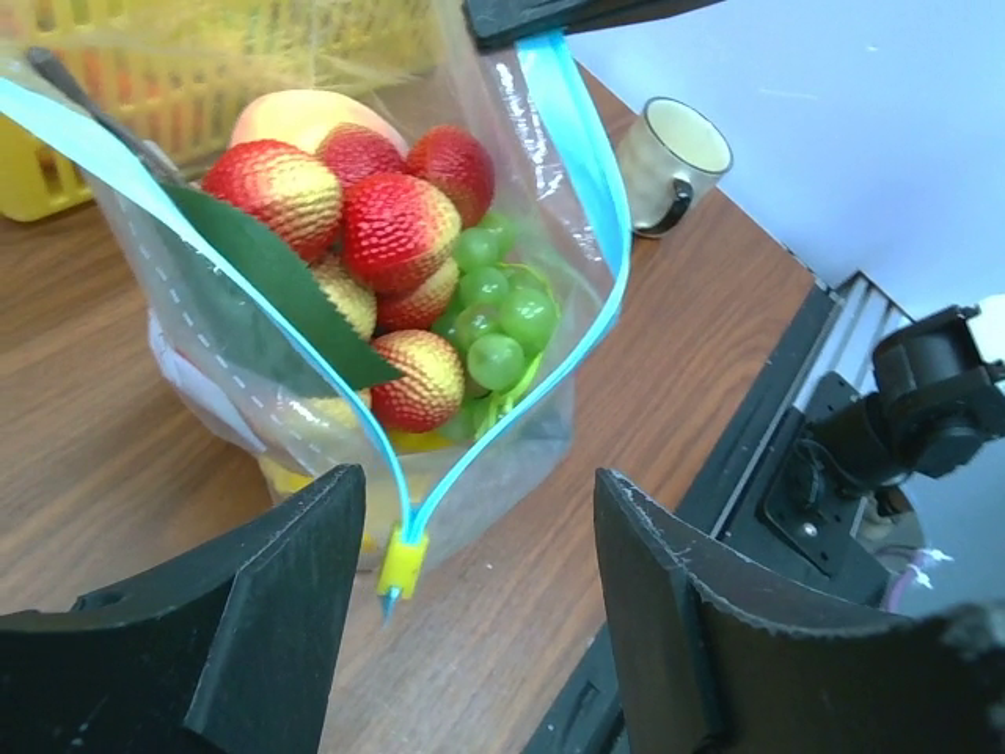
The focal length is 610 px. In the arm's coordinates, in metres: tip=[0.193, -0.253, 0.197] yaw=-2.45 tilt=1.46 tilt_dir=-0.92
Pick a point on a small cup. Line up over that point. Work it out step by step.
Small cup: at (676, 156)
Where the gripper would land: (345, 640)
Offset right in the picture ≈ 0.187 m
Offset up in the picture ≈ 0.356 m
Picture right, in the arm's axes = (cos(yaw), sin(yaw)) = (cos(-2.45), sin(-2.45)) = (-0.770, -0.638)
Picture up, in the arm's axes = (-sin(yaw), cos(yaw)) = (0.638, -0.770)
Move = offset right × picture right + offset up × picture up = 0.187 × (-0.770, -0.638) + 0.356 × (0.638, -0.770) = (0.083, -0.393) m
Goal = tip + move = (0.193, -0.253) + (0.083, -0.393) = (0.276, -0.646) m
Length of the move = √(0.083² + (-0.393)²) = 0.402 m
Lined up before moving (within 0.02 m)? 0.402 ≥ 0.02, so no
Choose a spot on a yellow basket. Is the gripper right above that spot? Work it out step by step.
Yellow basket: at (176, 66)
Where the gripper would land: (345, 640)
Offset right in the picture ≈ -0.142 m
Offset up in the picture ≈ 0.250 m
Picture right, in the arm's axes = (cos(yaw), sin(yaw)) = (cos(-2.45), sin(-2.45)) = (-0.770, -0.638)
Picture up, in the arm's axes = (-sin(yaw), cos(yaw)) = (0.638, -0.770)
Move = offset right × picture right + offset up × picture up = -0.142 × (-0.770, -0.638) + 0.250 × (0.638, -0.770) = (0.269, -0.102) m
Goal = tip + move = (0.193, -0.253) + (0.269, -0.102) = (0.462, -0.355) m
Length of the move = √(0.269² + (-0.102)²) = 0.288 m
Lined up (within 0.02 m)? 0.288 ≥ 0.02, so no
